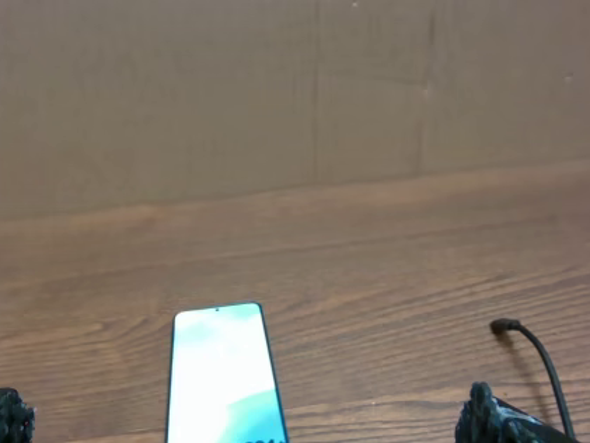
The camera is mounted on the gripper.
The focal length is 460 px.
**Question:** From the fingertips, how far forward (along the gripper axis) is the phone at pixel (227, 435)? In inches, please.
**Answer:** 5.1

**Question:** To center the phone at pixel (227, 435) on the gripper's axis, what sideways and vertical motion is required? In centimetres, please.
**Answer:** left: 1.3, down: 15.0

